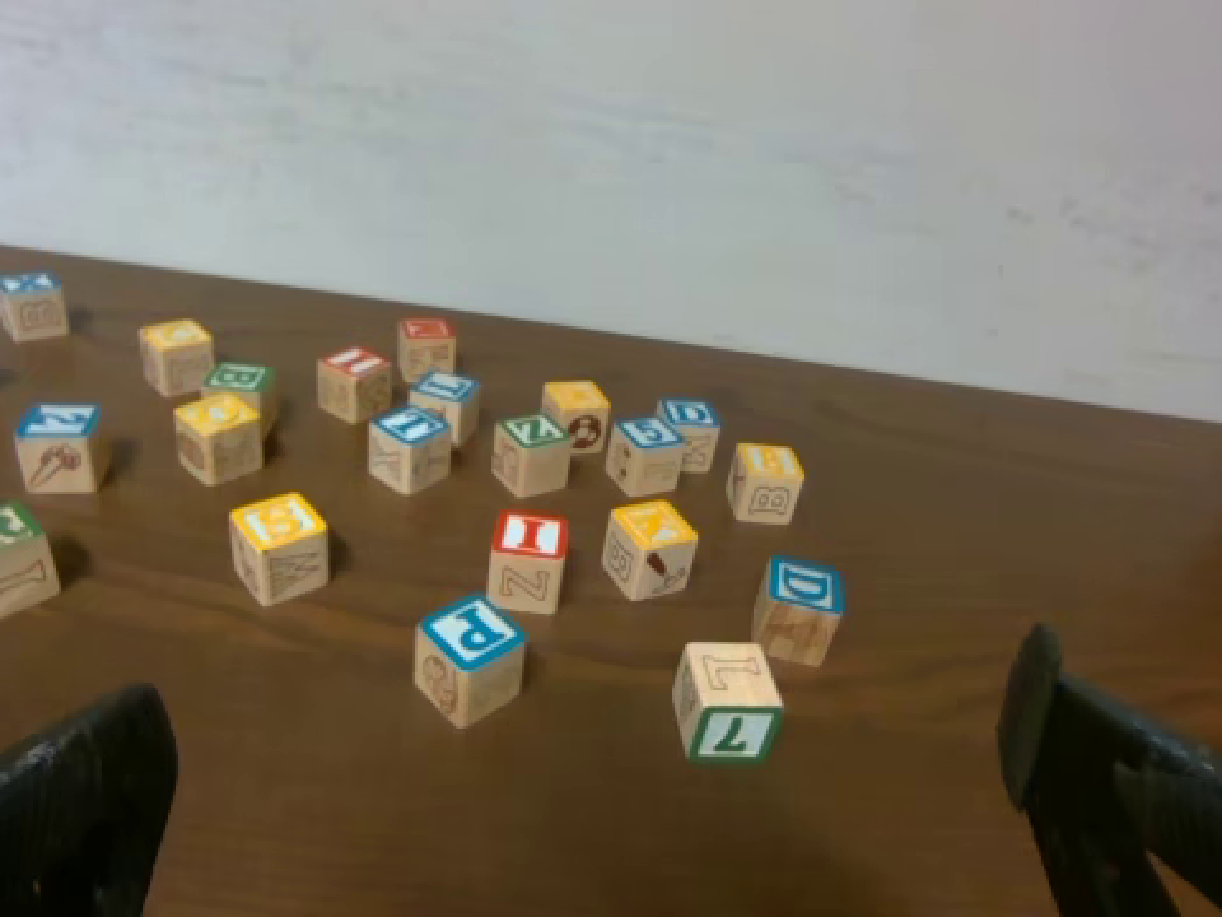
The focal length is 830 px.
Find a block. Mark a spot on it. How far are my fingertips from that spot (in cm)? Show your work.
Where the fingertips would meet: at (580, 758), depth ≈ 9.5 cm
Block: at (469, 638), depth ≈ 29.3 cm
Forward = object depth − fingertip depth = 29.3 − 9.5 = 19.8 cm
Right of the fingertips ≈ -3.9 cm
Down from the fingertips ≈ 3.0 cm
Total distance = √(forward² + right² + down²) = √(19.8² + (-3.9)² + 3.0²) = 20.4 cm
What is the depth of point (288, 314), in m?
0.571
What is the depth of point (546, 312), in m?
0.616
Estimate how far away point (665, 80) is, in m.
0.533
